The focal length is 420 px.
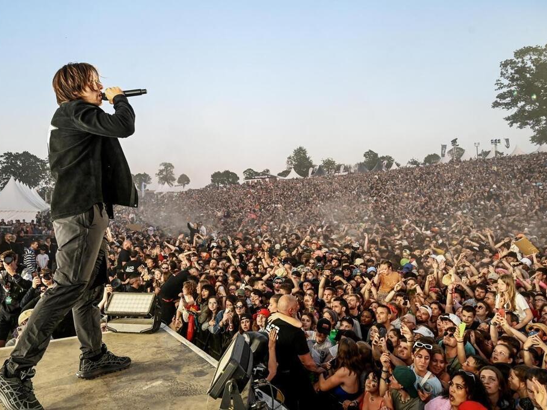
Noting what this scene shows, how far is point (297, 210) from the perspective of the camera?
1885 cm

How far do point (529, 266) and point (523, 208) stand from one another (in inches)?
223

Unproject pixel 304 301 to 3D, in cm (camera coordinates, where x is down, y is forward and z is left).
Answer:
(113, 490, -36)

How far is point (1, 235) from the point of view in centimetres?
1302

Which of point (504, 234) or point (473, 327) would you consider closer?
point (473, 327)

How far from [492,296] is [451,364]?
5.89 feet

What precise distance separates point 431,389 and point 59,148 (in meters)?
2.69

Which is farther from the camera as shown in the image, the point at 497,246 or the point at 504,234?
the point at 504,234

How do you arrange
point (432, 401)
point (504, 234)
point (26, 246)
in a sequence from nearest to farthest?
point (432, 401) < point (504, 234) < point (26, 246)

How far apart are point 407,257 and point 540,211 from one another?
5.45 m

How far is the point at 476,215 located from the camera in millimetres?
12297

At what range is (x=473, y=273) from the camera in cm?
650

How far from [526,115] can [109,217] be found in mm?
15408

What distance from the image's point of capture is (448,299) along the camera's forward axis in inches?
191

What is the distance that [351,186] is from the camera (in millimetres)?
18945

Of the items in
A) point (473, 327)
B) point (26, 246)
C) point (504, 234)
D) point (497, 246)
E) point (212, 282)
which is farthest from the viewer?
point (26, 246)

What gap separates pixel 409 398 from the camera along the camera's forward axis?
8.75 feet

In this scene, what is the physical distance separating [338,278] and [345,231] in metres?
8.36

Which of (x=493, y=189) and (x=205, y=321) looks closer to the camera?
(x=205, y=321)

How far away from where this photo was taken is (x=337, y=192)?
19113 millimetres

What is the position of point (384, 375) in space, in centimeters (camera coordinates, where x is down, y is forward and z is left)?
(120, 295, -78)

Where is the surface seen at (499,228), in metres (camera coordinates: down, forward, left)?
(0.59, 10.44, -5.59)

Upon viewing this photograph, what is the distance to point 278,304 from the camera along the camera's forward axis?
3.22 metres
